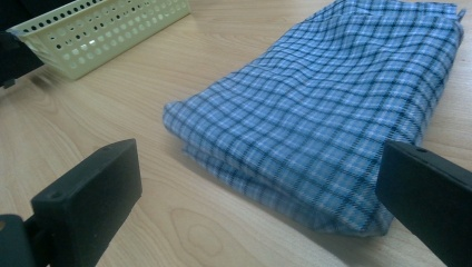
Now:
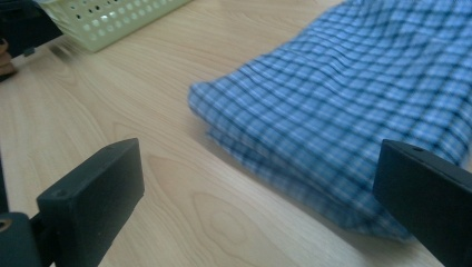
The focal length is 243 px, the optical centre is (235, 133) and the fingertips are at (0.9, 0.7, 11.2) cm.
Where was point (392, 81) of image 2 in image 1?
[349, 88]
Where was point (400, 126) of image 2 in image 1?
[354, 128]
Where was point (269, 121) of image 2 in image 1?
[238, 134]
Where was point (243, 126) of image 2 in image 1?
[213, 140]
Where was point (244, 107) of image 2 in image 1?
[214, 122]
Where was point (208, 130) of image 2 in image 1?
[184, 147]
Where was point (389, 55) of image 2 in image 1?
[346, 65]
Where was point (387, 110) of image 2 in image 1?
[344, 115]
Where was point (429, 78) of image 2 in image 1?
[378, 83]
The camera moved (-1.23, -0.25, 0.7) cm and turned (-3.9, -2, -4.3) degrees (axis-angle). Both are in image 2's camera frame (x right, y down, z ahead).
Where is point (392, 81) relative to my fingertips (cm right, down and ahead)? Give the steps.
Match in image 1: (349, 88)
Lens distortion: small
Without the rotation = (349, 88) rotated by (3.9, 2, 4.3) degrees = (365, 79)
Parallax in x = 365 - 392 = -27 px
Pixels from centre = 365 - 235 = 130 px
Depth = (focal length * move right - pixels from centre * move ahead) / parallax = (243 * (-1.23) - 130 * 0.7) / (-27) = (-298.89 - 91) / (-27) = -389.89 / (-27) = 14.4 cm
Right of the camera = (x - centre x) * depth / focal length = (392 - 235) * 14.4 / 243 = 9.3 cm
Down from the camera = (y - centre y) * depth / focal length = (81 - 133) * 14.4 / 243 = -3.1 cm
Offset = (right, down, depth) - fingertips = (9.3, -3.1, 14.4) - (0.9, 0.7, 11.2) = (8.4, -3.8, 3.2) cm
Would the fingertips close on that exact spot? no
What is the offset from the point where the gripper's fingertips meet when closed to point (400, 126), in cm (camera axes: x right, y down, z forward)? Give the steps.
Match in image 1: (354, 128)
Lens distortion: small
Without the rotation = (354, 128) rotated by (3.9, 2, 4.3) degrees = (366, 121)
Parallax in x = 366 - 400 = -34 px
Pixels from centre = 366 - 235 = 131 px
Depth = (focal length * move right - pixels from centre * move ahead) / parallax = (243 * (-1.23) - 131 * 0.7) / (-34) = (-298.89 - 91.7) / (-34) = -390.59 / (-34) = 11.5 cm
Right of the camera = (x - centre x) * depth / focal length = (400 - 235) * 11.5 / 243 = 7.8 cm
Down from the camera = (y - centre y) * depth / focal length = (126 - 133) * 11.5 / 243 = -0.3 cm
Offset = (right, down, depth) - fingertips = (7.8, -0.3, 11.5) - (0.9, 0.7, 11.2) = (6.9, -1.0, 0.3) cm
Would the fingertips close on that exact spot? no
